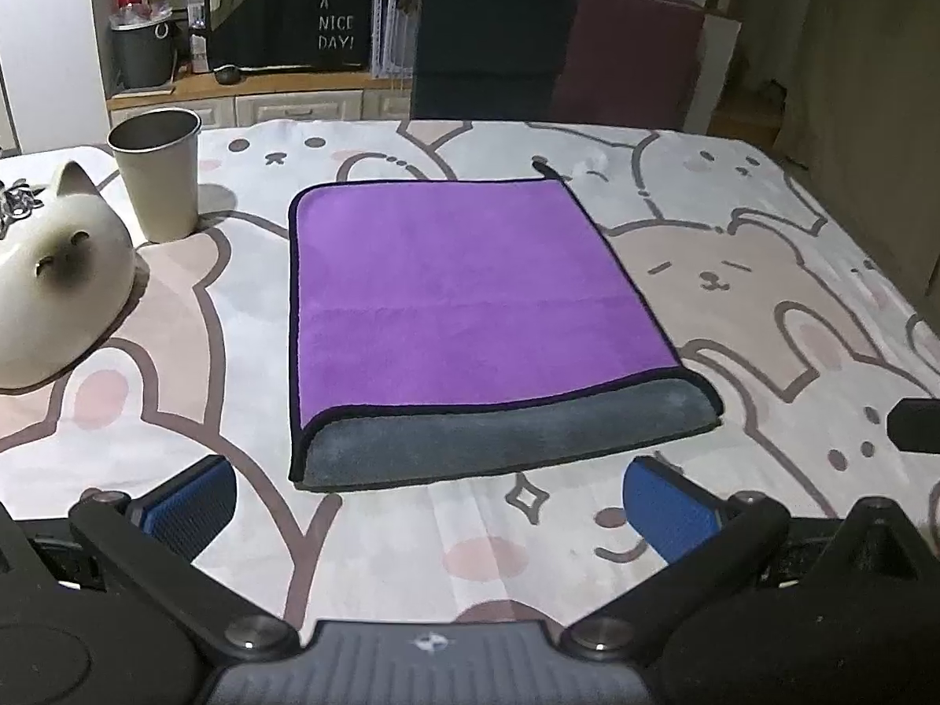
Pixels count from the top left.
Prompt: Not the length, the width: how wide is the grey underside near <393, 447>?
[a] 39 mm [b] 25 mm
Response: [a] 39 mm

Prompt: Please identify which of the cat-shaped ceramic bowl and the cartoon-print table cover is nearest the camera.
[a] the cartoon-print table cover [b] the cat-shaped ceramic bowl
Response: [b] the cat-shaped ceramic bowl

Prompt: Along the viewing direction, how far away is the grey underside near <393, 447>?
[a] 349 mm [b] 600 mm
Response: [a] 349 mm

